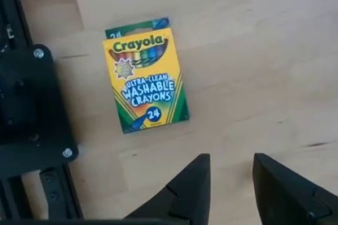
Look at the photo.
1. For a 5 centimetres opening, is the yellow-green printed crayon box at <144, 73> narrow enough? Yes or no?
no
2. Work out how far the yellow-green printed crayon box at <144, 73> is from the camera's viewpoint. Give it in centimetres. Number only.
27.5
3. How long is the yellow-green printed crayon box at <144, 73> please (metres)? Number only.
0.121
